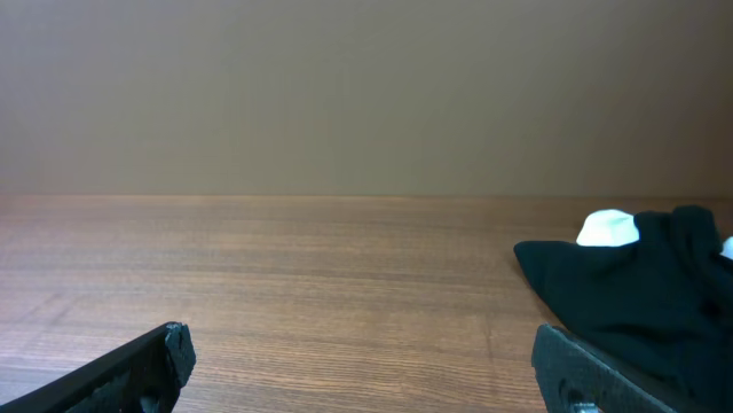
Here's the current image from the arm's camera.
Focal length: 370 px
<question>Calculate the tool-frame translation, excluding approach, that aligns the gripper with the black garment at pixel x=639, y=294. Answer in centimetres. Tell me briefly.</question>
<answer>The gripper should go 26.6 centimetres right and 15.5 centimetres down.</answer>
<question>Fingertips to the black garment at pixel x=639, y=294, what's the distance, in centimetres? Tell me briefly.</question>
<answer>Something like 37.8 centimetres.</answer>
